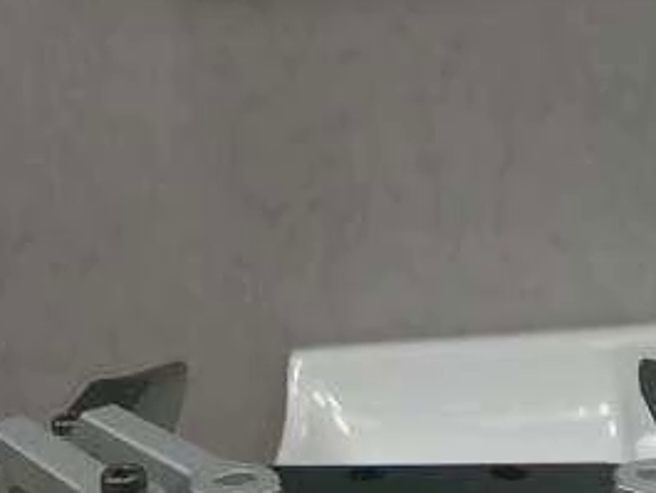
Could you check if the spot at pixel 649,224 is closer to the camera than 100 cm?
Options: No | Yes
Yes
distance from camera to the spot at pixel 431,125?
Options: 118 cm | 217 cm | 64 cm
64 cm
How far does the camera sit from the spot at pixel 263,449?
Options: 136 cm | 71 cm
71 cm
